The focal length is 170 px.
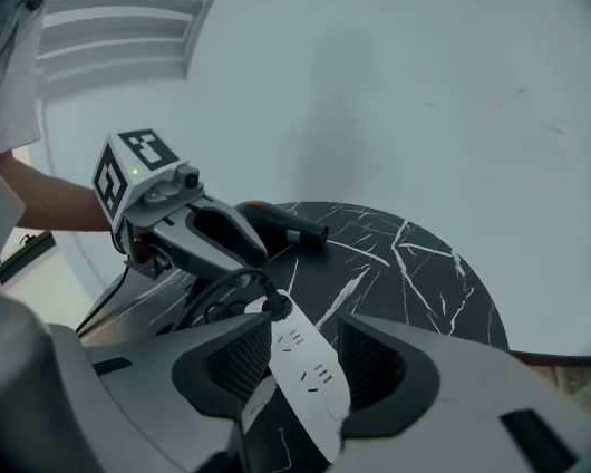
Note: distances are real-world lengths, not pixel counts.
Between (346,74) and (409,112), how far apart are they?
223 millimetres

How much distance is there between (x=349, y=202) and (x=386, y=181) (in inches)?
5.58

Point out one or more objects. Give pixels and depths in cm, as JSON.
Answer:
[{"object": "strip", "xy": [306, 370], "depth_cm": 12.1}]

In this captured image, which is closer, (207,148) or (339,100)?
(339,100)

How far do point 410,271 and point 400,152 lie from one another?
358mm

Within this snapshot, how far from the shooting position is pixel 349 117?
0.426m

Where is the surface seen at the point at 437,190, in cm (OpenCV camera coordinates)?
(40.0, -12.8, 37.3)

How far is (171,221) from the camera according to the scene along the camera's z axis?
0.451 feet

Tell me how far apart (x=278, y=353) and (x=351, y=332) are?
3.32 inches

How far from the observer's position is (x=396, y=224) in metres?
0.357

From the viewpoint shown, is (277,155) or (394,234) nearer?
(394,234)

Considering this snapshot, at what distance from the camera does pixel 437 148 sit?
0.329m

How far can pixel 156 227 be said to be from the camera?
0.404ft

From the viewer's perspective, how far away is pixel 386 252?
10.94 inches

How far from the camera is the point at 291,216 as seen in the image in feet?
1.088

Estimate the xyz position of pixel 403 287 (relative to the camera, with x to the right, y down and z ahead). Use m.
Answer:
(0.149, 0.073, 0.205)

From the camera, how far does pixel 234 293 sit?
0.821 ft

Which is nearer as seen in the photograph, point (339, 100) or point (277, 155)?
point (339, 100)
